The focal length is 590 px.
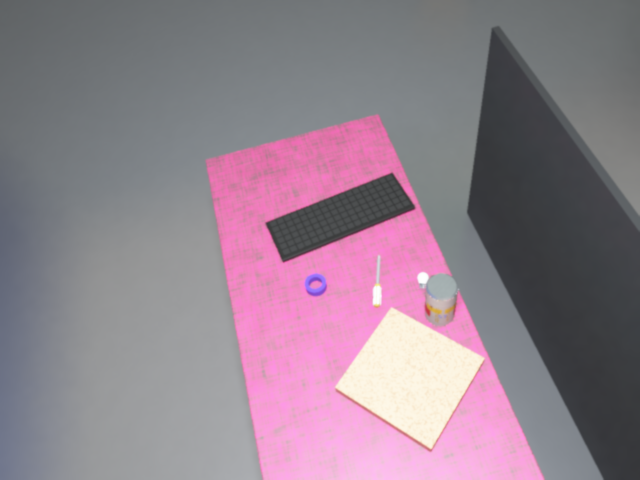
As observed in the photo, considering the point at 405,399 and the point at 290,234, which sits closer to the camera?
the point at 405,399

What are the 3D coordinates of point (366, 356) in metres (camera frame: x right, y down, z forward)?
(0.098, 0.245, 1.241)

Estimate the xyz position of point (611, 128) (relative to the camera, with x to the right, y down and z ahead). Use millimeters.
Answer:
(1170, -447, 2366)

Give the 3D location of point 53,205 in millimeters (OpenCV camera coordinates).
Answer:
(-1126, -146, 2489)

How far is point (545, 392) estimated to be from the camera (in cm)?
179.1

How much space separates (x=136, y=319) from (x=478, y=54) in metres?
1.897

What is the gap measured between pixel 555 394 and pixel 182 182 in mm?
1627

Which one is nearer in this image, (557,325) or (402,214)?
(402,214)

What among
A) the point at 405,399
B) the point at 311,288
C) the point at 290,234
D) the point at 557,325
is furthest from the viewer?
the point at 557,325

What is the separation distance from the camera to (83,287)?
222.5 centimetres

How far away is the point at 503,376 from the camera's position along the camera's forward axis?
1.835 m

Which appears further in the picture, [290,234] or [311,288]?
[290,234]

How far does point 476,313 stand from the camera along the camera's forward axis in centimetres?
197.0

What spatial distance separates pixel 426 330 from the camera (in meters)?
1.259

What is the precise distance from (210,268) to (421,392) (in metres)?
1.209

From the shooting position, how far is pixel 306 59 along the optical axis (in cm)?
284.9

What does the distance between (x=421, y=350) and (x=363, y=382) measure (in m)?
0.140

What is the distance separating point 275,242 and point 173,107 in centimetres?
156.0

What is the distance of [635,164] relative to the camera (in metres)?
2.248

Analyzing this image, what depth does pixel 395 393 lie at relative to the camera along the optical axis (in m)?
1.188

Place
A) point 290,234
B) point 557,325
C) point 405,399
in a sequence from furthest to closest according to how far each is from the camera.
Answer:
1. point 557,325
2. point 290,234
3. point 405,399

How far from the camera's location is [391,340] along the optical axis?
49.43 inches

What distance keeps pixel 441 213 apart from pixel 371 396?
116.9cm
